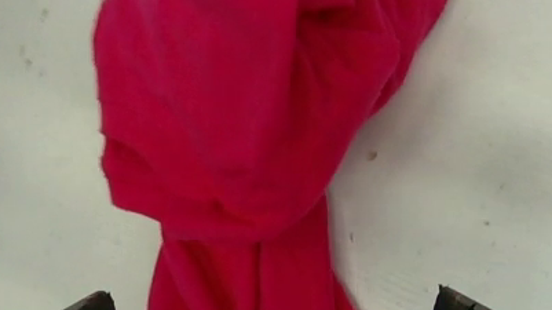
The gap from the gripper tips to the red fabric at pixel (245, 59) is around 4.4 inches.
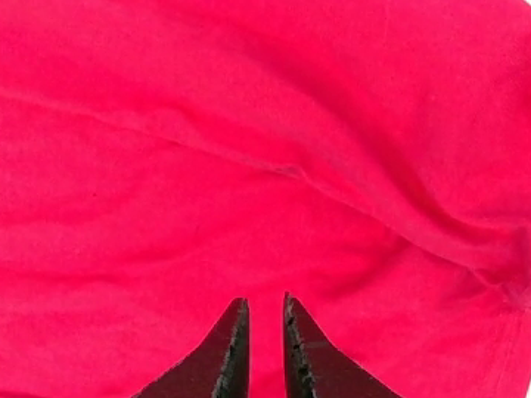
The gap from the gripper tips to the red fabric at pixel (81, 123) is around 6.4 inches.
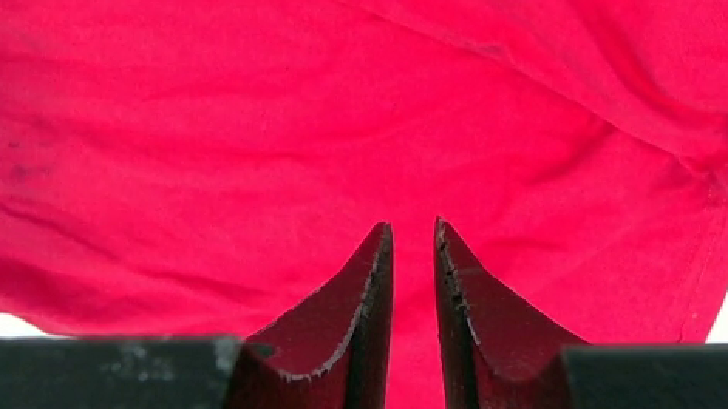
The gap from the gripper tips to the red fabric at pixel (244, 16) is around 6.7 inches.
